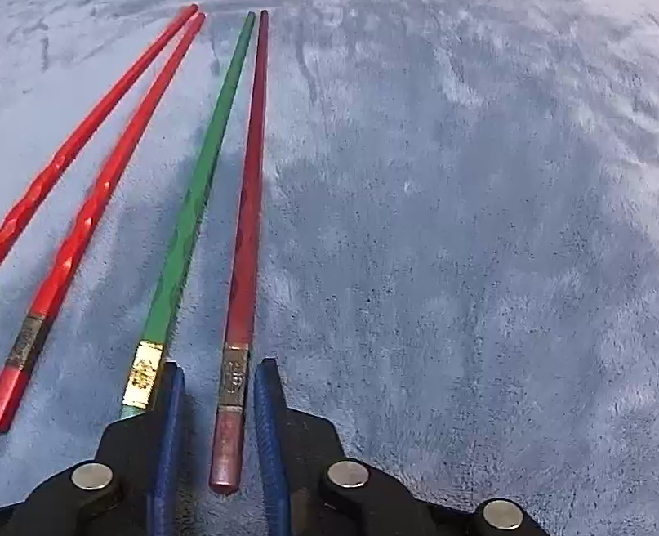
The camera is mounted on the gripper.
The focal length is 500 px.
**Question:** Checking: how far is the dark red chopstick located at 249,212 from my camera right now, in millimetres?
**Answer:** ~164 mm

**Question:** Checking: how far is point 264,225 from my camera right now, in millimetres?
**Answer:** ~163 mm

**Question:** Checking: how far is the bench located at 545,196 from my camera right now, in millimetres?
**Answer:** ~166 mm

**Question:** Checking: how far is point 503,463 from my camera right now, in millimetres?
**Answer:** ~116 mm

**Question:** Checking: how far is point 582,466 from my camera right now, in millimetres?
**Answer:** ~113 mm

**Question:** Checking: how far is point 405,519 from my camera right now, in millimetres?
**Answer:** ~71 mm

